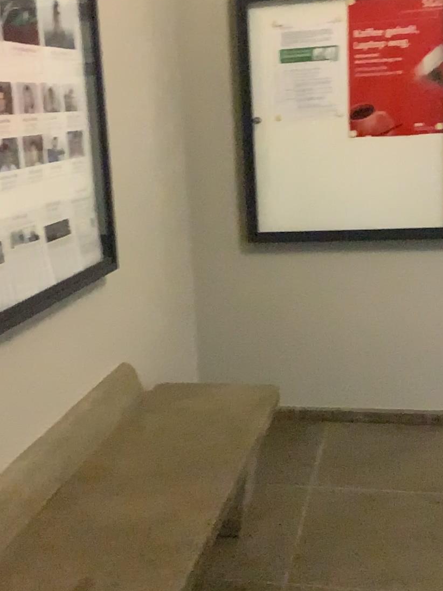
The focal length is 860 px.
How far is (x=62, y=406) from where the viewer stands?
2.63 m

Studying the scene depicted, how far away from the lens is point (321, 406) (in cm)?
411

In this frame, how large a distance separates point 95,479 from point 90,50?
4.46 feet

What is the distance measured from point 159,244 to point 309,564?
4.76 feet

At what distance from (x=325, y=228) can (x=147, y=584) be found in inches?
90.1

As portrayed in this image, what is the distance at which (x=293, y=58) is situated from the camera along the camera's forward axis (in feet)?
12.4

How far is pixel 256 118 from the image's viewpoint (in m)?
3.87

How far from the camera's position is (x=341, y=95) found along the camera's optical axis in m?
3.76

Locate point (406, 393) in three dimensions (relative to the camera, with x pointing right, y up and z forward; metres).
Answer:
(0.86, -0.46, 4.00)

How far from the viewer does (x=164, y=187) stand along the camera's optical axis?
370 centimetres

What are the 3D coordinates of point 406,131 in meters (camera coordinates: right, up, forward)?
(0.81, 0.72, 3.73)

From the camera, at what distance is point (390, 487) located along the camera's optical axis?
132 inches

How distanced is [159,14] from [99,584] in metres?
2.46

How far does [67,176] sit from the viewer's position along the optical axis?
262cm

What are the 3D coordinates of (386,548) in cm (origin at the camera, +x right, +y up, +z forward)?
(56, -85, 292)

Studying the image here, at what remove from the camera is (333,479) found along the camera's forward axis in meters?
3.46

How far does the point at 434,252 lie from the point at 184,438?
1637 mm
